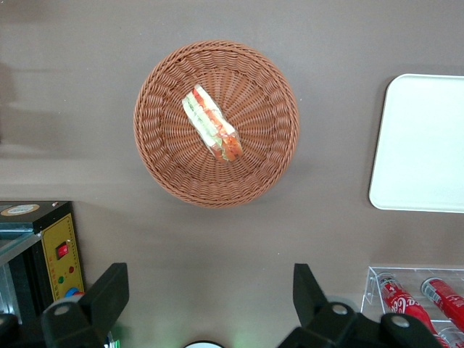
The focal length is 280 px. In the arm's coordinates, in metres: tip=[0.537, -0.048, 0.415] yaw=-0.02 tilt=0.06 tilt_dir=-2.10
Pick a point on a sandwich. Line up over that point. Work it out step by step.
Sandwich: at (209, 123)
Where the gripper would land: (232, 160)
Error right in the image ≈ -0.033 m
Error up in the image ≈ 0.072 m
Image right, in the arm's axes = (cos(yaw), sin(yaw)) = (cos(-0.02), sin(-0.02)) = (1.000, -0.020)
Image up, in the arm's axes = (-sin(yaw), cos(yaw)) = (0.020, 1.000)
Move = error right × image right + error up × image up = -0.033 × (1.000, -0.020) + 0.072 × (0.020, 1.000) = (-0.032, 0.073) m
New position = tip + move = (0.537, -0.048) + (-0.032, 0.073) = (0.505, 0.025) m
Distance to move = √((-0.032)² + 0.073²) = 0.080 m
Lined up before moving (within 0.02 m)? 0.080 ≥ 0.02, so no
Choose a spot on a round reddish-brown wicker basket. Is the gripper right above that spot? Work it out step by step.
Round reddish-brown wicker basket: at (160, 145)
Where the gripper would land: (232, 160)
Error right in the image ≈ -0.140 m
Error up in the image ≈ 0.029 m
Image right, in the arm's axes = (cos(yaw), sin(yaw)) = (cos(-0.02), sin(-0.02)) = (1.000, -0.020)
Image up, in the arm's axes = (-sin(yaw), cos(yaw)) = (0.020, 1.000)
Move = error right × image right + error up × image up = -0.140 × (1.000, -0.020) + 0.029 × (0.020, 1.000) = (-0.139, 0.032) m
New position = tip + move = (0.537, -0.048) + (-0.139, 0.032) = (0.398, -0.016) m
Distance to move = √((-0.139)² + 0.032²) = 0.143 m
Lined up (within 0.02 m)? 0.143 ≥ 0.02, so no
